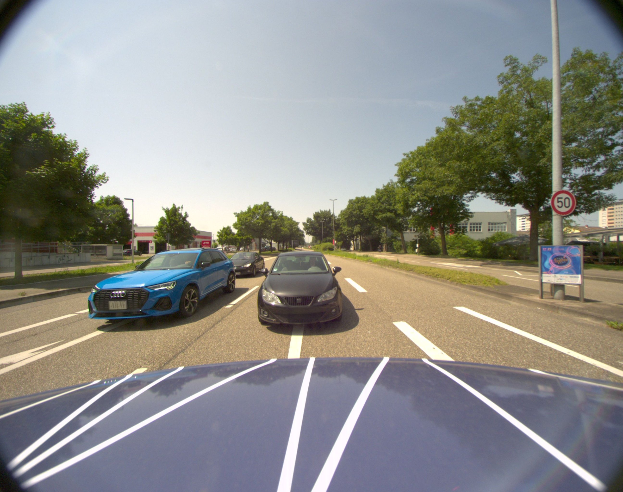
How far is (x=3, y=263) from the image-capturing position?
1589cm

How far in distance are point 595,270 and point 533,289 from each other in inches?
394

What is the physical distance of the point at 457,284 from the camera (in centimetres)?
759

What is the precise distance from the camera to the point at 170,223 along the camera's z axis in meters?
34.2

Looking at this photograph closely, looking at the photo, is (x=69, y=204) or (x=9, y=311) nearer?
(x=9, y=311)

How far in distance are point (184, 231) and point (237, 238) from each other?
73.8ft

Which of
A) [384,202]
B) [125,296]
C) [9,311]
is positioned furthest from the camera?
[384,202]

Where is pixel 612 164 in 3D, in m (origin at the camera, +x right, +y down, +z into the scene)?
(16.10, -4.52, 11.74)

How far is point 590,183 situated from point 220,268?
65.1 feet

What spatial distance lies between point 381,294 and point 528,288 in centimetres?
583

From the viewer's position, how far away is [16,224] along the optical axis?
34.4 feet

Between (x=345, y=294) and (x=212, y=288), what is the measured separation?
13.8ft

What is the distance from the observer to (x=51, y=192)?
1034 centimetres

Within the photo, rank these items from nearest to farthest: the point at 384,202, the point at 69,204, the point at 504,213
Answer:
the point at 69,204, the point at 384,202, the point at 504,213

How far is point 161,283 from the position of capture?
15.4ft

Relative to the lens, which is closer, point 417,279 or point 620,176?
point 417,279

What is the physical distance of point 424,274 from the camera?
32.4 feet

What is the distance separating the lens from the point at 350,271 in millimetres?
13930

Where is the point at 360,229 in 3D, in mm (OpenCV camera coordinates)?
(12831, -4999, 58932)

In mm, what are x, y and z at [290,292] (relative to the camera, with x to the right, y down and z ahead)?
(-400, 807, 3967)

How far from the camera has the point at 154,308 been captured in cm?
428

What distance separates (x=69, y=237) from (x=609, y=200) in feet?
113
